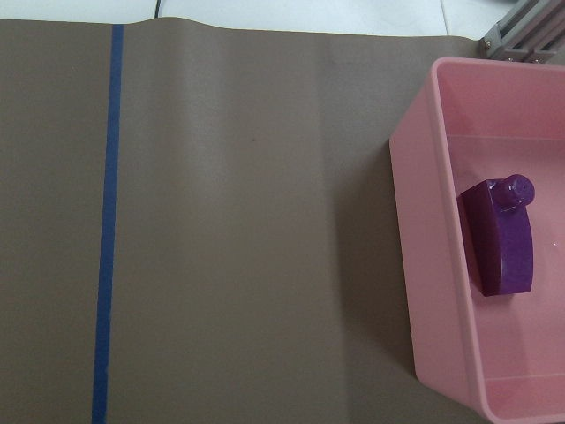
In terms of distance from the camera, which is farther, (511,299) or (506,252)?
(511,299)

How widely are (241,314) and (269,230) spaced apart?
7.3cm

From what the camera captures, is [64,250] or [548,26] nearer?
[64,250]

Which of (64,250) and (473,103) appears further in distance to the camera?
(473,103)

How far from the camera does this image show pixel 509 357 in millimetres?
349

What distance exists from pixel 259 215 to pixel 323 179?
0.068 meters

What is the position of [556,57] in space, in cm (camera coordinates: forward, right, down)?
(44.3, 29.7, -17.0)

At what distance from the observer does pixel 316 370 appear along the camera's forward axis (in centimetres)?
32.4

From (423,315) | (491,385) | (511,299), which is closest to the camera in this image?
(423,315)

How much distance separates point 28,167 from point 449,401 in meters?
0.392

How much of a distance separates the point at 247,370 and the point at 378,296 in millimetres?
123

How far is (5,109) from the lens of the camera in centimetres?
34.4

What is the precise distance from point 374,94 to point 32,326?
0.354 m

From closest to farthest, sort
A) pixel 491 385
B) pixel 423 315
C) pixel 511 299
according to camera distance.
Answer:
pixel 423 315
pixel 491 385
pixel 511 299

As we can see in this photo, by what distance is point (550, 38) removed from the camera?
0.395 meters

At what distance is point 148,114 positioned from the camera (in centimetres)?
36.1

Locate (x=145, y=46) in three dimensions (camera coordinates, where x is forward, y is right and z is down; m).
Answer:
(0.377, -0.127, -0.155)

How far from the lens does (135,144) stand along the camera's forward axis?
35.2 centimetres

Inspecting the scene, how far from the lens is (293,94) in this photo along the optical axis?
38.7cm

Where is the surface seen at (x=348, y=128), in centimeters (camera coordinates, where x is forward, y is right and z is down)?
(38.6, 6.1, -8.1)

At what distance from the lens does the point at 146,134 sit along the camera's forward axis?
0.355 m

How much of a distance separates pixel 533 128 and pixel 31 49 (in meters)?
0.468

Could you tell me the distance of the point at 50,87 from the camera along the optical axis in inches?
13.97
